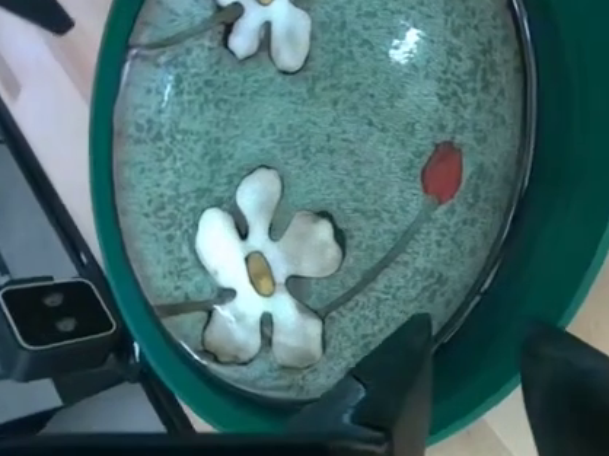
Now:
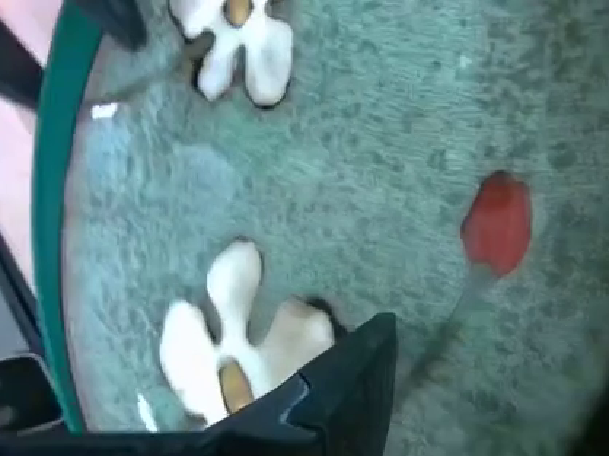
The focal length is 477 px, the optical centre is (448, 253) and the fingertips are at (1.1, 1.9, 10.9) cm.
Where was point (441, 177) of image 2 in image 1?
[411, 140]
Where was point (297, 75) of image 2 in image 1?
[313, 53]
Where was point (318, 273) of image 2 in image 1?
[324, 194]
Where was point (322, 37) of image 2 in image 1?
[333, 29]
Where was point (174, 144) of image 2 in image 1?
[206, 89]
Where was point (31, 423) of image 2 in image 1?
[90, 331]
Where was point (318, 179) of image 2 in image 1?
[326, 131]
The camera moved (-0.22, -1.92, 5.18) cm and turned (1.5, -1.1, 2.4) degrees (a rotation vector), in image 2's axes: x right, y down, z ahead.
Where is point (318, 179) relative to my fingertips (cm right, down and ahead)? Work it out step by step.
Match in image 1: (326, 131)
Lens distortion: small
Corrected for the turn = (326, 131) rotated by (-1.5, 1.1, -2.4) degrees = (332, 150)
Parallax in y = 150 − 179 = -29 px
Pixels from centre = 150 − 253 = -103 px
Depth = (focal length × move down − pixels from centre × move ahead) / parallax = (477 × (-1.92) − (-103) × 5.18) / (-29) = (-915.84 − (-533.54)) / (-29) = -382.3 / (-29) = 13.2 cm
Right of the camera = (x − centre x) × depth / focal length = (318 − 448) × 13.2 / 477 = -3.6 cm
Down from the camera = (y − centre y) × depth / focal length = (179 − 253) × 13.2 / 477 = -2.0 cm
Offset = (right, down, depth) − fingertips = (-3.6, -2.0, 13.2) − (1.1, 1.9, 10.9) = (-4.7, -3.9, 2.3) cm
Is that point where the fingertips would close? no
